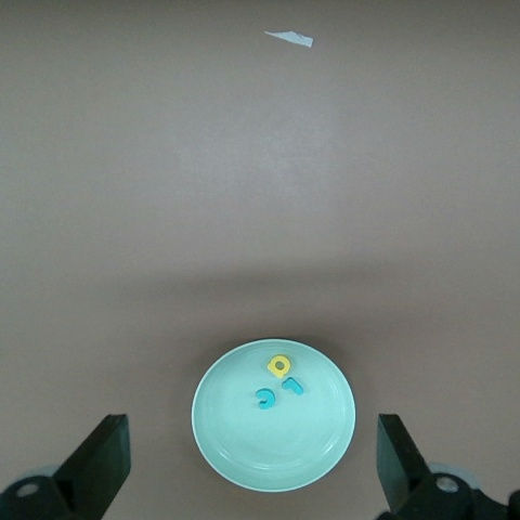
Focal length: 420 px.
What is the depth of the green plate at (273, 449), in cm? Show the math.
True size ≈ 19.7 cm
Edges: (192, 415), (354, 415)
Apparent size = 354 − 192 = 162 px
Depth = focal length × true size ÷ apparent size = 420 × 19.7 ÷ 162 = 51.1 cm
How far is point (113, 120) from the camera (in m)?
0.478
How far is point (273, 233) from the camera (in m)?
0.501
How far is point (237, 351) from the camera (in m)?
0.496
